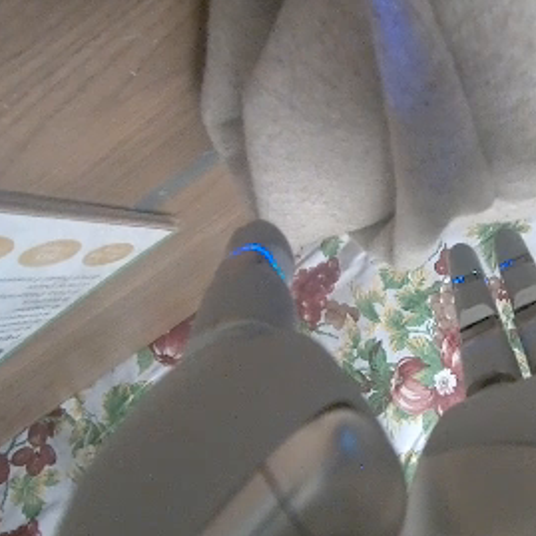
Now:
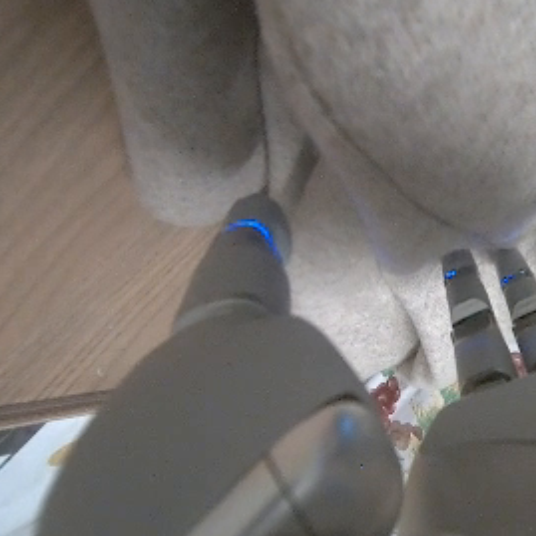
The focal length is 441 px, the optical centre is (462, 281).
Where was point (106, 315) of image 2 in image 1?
out of view
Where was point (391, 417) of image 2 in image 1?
[329, 297]
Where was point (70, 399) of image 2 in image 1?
out of view
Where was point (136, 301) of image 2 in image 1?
[36, 81]
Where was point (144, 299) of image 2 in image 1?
[46, 81]
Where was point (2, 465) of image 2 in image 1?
out of view
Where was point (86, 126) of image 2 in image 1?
out of view
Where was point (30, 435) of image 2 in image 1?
out of view
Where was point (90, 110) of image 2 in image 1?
out of view
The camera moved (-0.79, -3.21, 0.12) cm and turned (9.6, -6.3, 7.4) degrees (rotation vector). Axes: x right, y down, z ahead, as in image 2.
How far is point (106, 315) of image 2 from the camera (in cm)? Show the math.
Same point in image 1: out of view, so can't triangulate
Depth by eye ≈ 21.5 cm
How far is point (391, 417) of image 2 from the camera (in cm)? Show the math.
Same point in image 1: (329, 297)
Lens distortion: small, but non-square pixels can throw off triangulation
Depth by eye ≈ 58.4 cm
